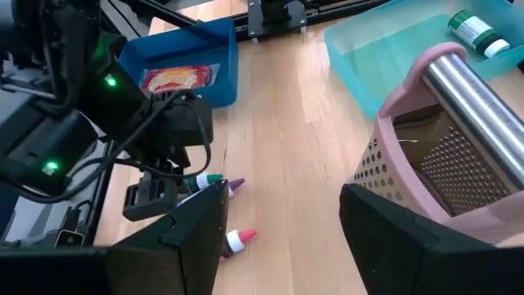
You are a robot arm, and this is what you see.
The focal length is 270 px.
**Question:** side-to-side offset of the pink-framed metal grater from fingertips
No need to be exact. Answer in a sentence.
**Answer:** The off-center distance of the pink-framed metal grater from the gripper centerline is 8in right.

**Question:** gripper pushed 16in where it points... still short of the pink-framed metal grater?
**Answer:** No.

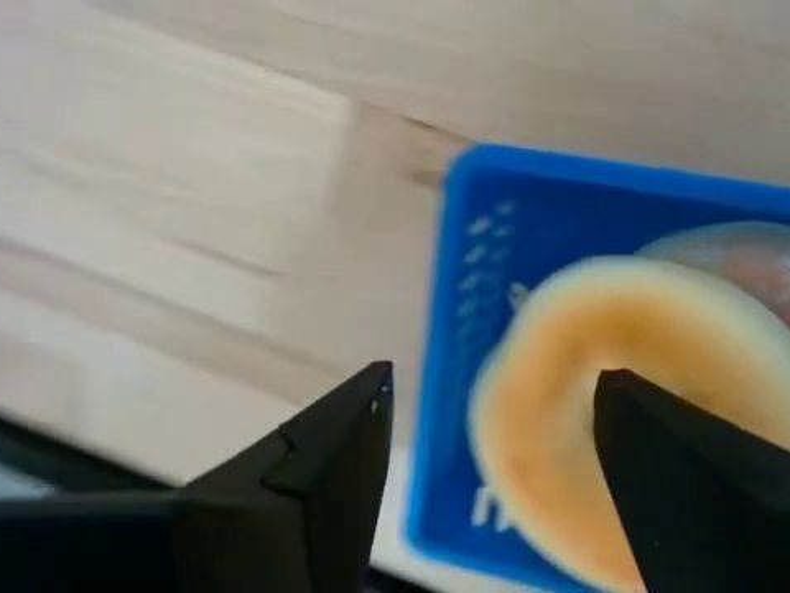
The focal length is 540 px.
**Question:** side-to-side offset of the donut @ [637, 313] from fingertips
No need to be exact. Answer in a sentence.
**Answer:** The off-center distance of the donut @ [637, 313] from the gripper centerline is 1in right.

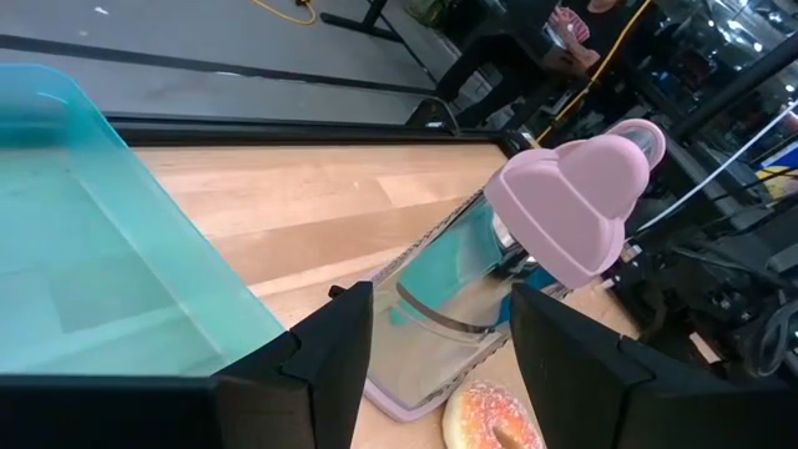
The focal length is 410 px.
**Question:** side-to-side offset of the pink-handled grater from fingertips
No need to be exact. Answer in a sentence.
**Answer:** The off-center distance of the pink-handled grater from the gripper centerline is 2in right.

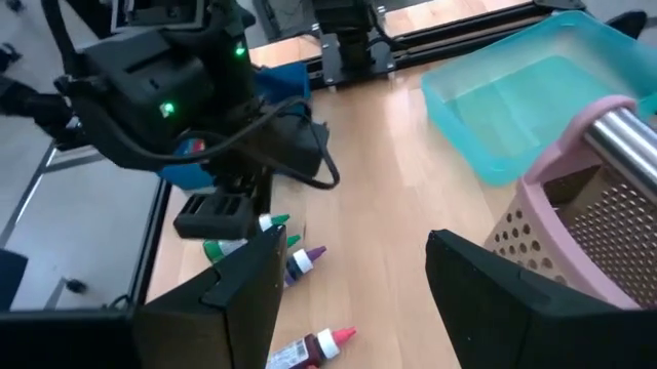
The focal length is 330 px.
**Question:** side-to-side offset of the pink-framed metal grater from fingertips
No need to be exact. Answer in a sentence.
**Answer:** The off-center distance of the pink-framed metal grater from the gripper centerline is 9in right.

